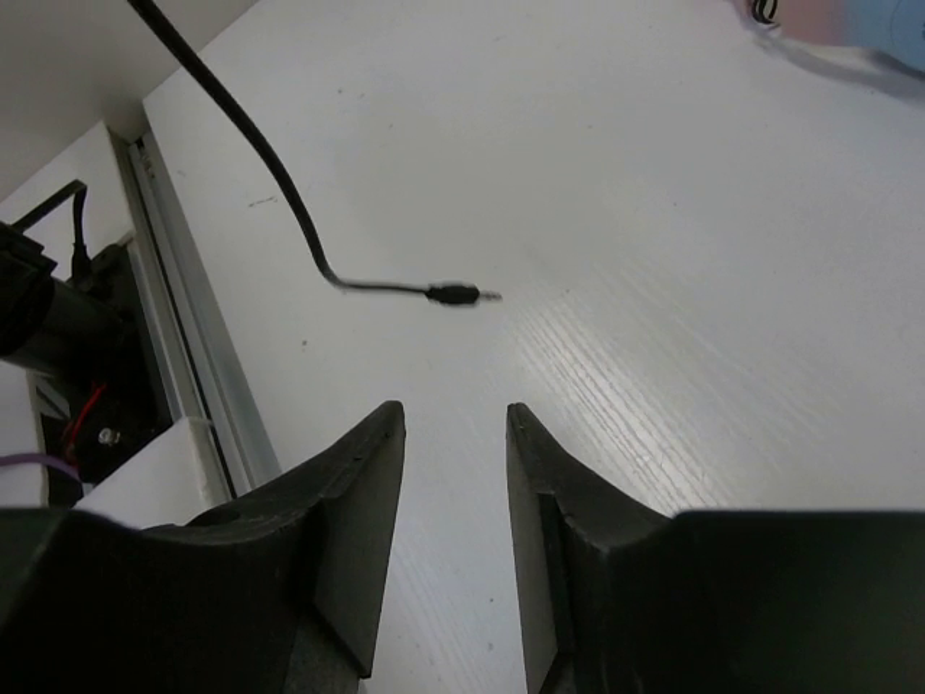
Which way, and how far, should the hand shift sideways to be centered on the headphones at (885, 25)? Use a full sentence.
With respect to the gripper tips, the lateral displacement of the headphones at (885, 25) is 186 mm to the right.
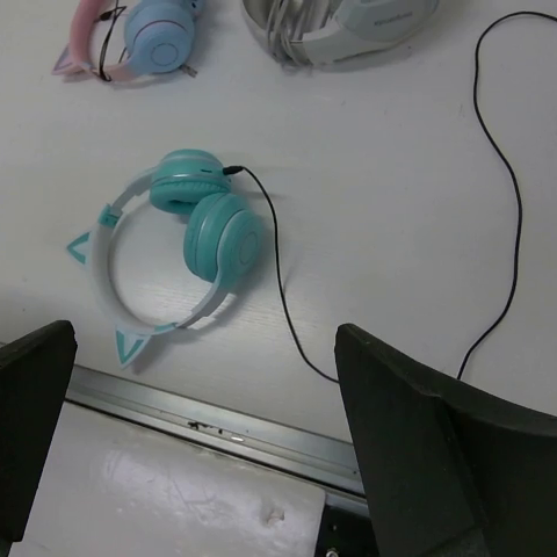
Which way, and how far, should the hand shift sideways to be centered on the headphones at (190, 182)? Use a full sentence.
With respect to the gripper tips, the lateral displacement of the headphones at (190, 182) is 25 mm to the left.
